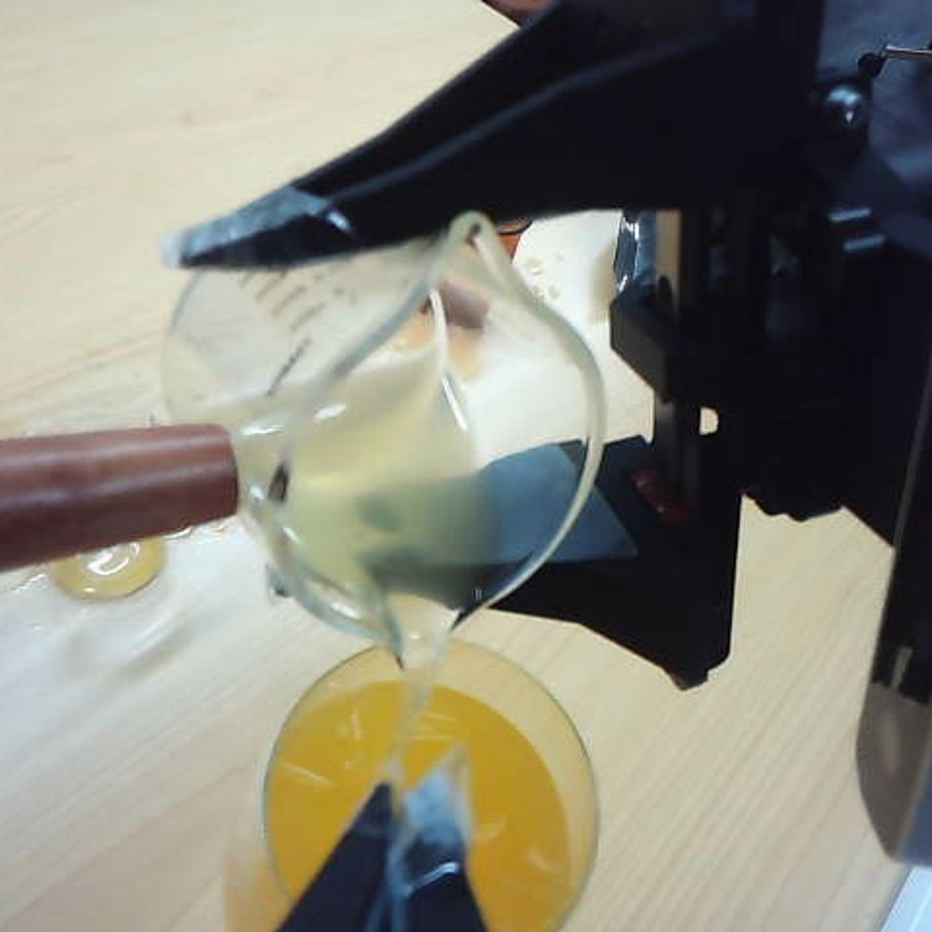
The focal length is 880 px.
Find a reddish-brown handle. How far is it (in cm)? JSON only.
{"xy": [45, 505], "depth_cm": 11.5}
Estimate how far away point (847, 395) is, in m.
0.146
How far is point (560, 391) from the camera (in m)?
0.145
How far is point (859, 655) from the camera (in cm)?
45.5
